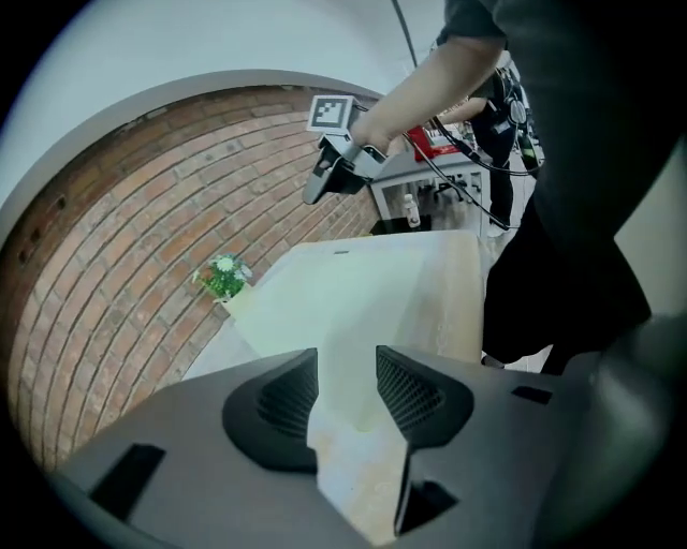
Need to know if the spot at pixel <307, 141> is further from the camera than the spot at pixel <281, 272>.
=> Yes
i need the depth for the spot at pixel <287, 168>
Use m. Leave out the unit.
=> 0.598
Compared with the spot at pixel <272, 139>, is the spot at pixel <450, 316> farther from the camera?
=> No
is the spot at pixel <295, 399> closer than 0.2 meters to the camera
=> Yes
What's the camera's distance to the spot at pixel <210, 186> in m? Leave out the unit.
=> 0.385
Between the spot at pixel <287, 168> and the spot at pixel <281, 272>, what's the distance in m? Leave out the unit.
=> 0.491
